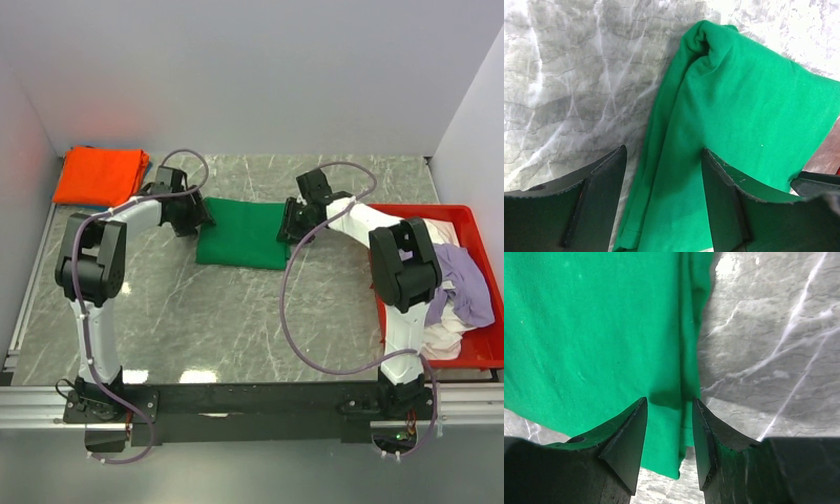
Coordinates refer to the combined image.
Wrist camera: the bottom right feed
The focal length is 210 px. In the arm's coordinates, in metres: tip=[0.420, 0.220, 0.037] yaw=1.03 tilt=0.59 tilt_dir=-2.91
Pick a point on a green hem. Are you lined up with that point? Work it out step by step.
Green hem: at (672, 425)
Going straight down, the gripper lands at: (669, 402)
Error right in the picture ≈ 0.002 m
Error up in the picture ≈ -0.021 m
Picture right, in the arm's axes = (cos(yaw), sin(yaw)) = (cos(1.03), sin(1.03)) = (0.515, 0.857)
Picture up, in the arm's axes = (-sin(yaw), cos(yaw)) = (-0.857, 0.515)
Move = error right · picture right + error up · picture up = 0.002 · (0.515, 0.857) + (-0.021) · (-0.857, 0.515) = (0.019, -0.009) m
New position = tip + move = (0.420, 0.220) + (0.019, -0.009) = (0.439, 0.211) m
Distance to move = √(0.019² + (-0.009)²) = 0.021 m
Lined up (within 0.02 m)? 0.021 ≥ 0.02, so no
